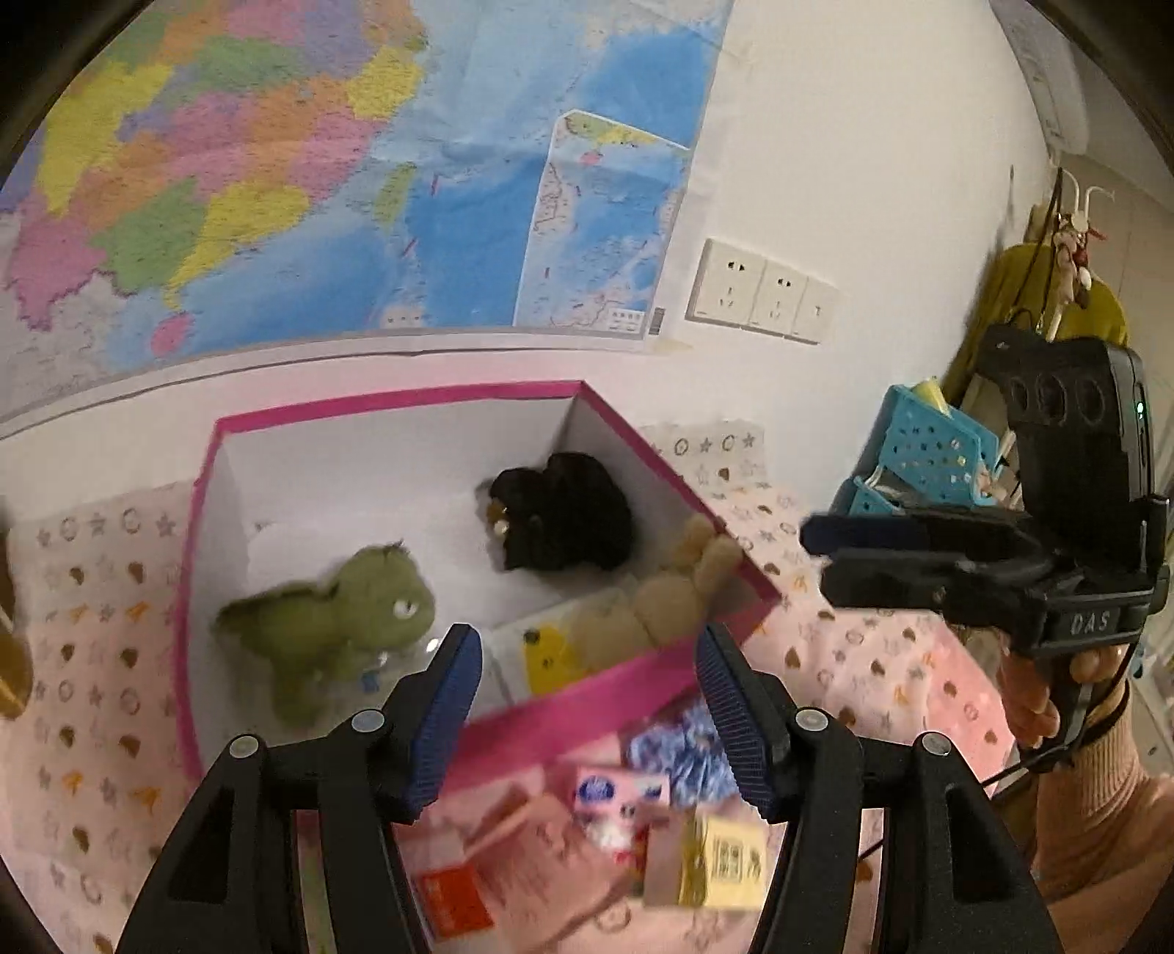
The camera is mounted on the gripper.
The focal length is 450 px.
(1) Should the operator aim the camera further right or left to frame the green plush dinosaur in the middle?
Solution: left
(2) Trimming the image upward from its lower edge, which of the green plush dinosaur or the pink packet near (x=624, y=793) is the first to be trimmed off?
Solution: the pink packet
(3) Which half of the picture (left or right) would you mask so that the green plush dinosaur disappears?
Solution: left
(4) Would a camera move just long enough to touch the black plush near (x=566, y=522) be too short to touch the green plush dinosaur?
Solution: no
(5) Turn the image a quarter turn anticlockwise: which of the pink packet near (x=624, y=793) or the black plush near (x=566, y=522) is then nearer the right-hand edge?
Solution: the pink packet
